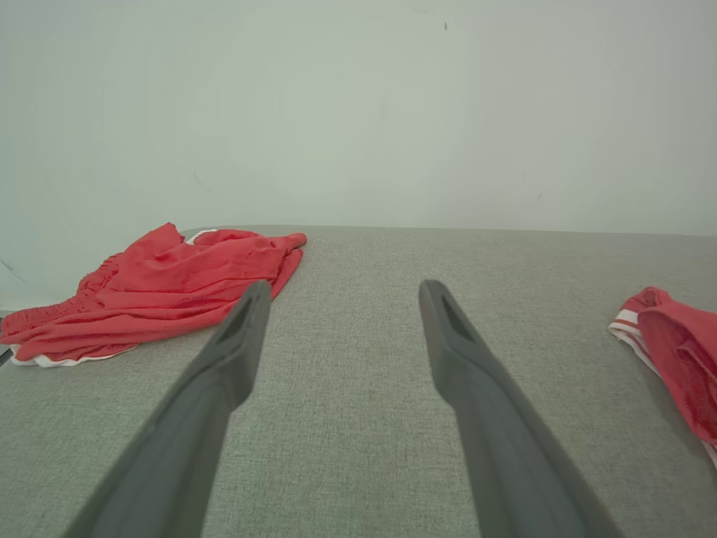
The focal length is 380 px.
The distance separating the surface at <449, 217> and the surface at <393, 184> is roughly eleven centimetres.
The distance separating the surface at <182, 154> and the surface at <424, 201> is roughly forty-two centimetres.
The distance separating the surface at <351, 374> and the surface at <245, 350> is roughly eighteen centimetres.
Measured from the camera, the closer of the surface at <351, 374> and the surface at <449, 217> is the surface at <351, 374>.
